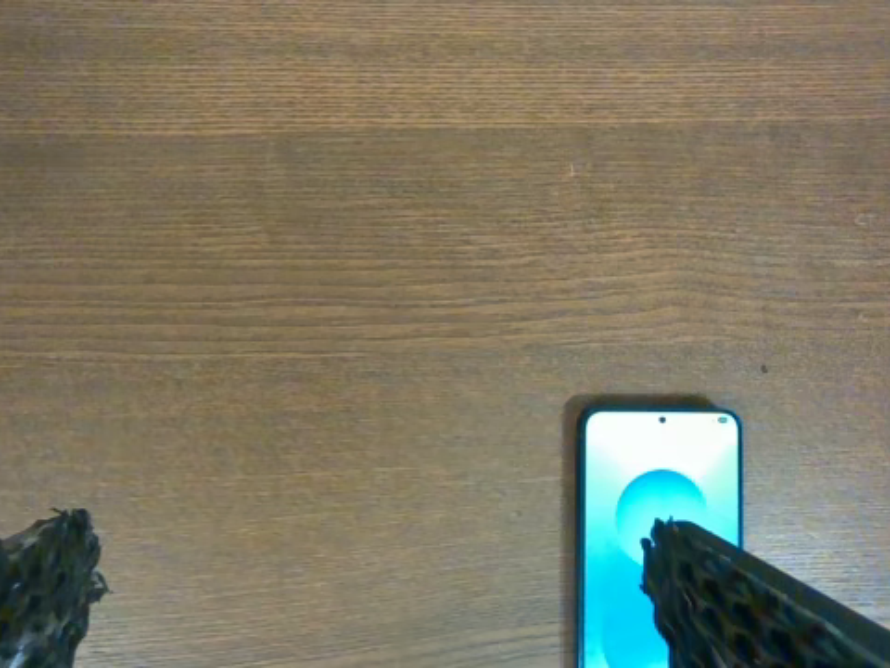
* **the phone seen at column 659, row 455 forward distance from tips along the gripper's pointing direction:** 15 centimetres.
* **the phone seen at column 659, row 455 left/right of gripper:** Right.
